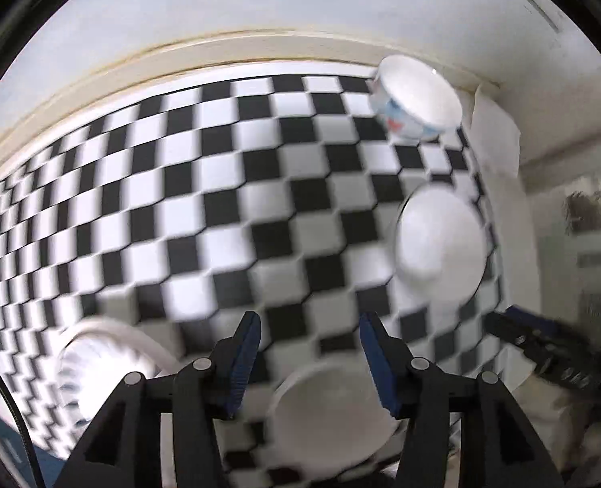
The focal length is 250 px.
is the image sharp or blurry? somewhat blurry, especially the dishes
Need the closer of the black-and-white checkered tablecloth at (211, 188) and point (307, 56) to the camera. The black-and-white checkered tablecloth at (211, 188).
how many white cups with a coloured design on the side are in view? one
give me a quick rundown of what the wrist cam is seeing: The camera looks down through a wide-angle lens at a surface with a black-and-white checkered pattern. Several white dishes sit on it, along with a white cup that has a coloured design on its side. Black gripper fingers with blue inner faces reach in from the bottom edge, and another dark mechanical part shows at the right.
Guess how far point (170, 139) is from the lens. (Unit: m) Round it. ~0.22 m.
